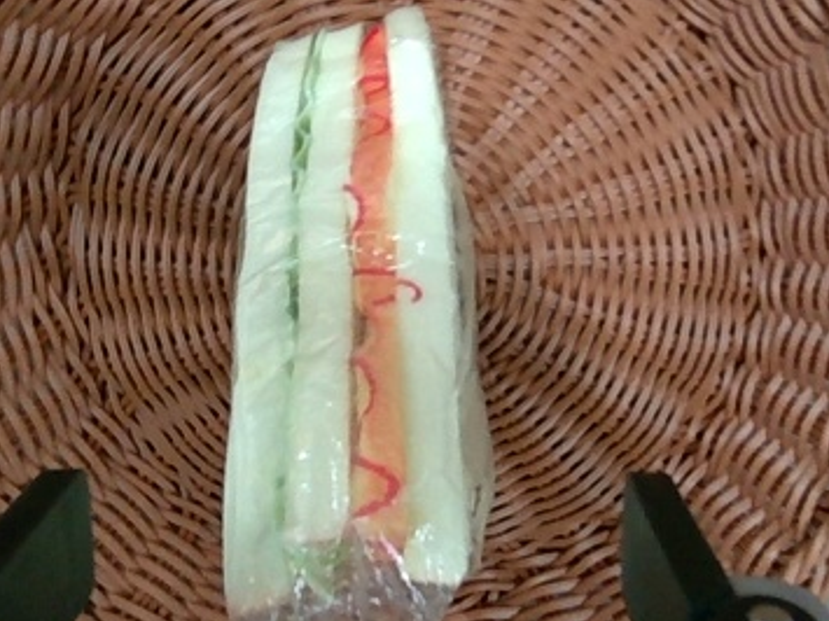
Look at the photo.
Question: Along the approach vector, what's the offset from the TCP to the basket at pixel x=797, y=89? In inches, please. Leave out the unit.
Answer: 4.0

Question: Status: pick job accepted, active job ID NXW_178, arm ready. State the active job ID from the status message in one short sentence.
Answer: The active job ID is NXW_178.

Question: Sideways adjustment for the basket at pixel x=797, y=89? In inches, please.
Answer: right: 4.5

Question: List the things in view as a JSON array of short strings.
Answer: ["wrapped sandwich", "woven wicker surface", "dark gripper fingers"]

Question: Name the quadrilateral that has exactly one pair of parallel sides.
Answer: A trapezoid (trapezium in British English)

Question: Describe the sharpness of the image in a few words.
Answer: Slightly soft and low-resolution

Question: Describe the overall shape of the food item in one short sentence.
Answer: It is long and narrow, with layers running lengthwise.

